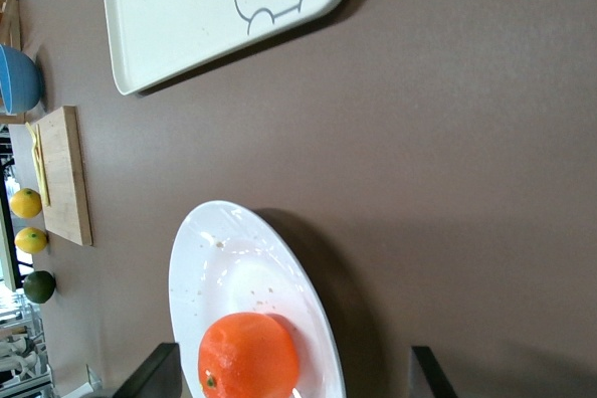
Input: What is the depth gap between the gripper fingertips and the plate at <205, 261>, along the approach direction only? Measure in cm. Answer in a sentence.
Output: Along where the gripper points, the separation between its tips and the plate at <205, 261> is 17.3 centimeters.
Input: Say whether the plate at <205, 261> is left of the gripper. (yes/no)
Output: Yes
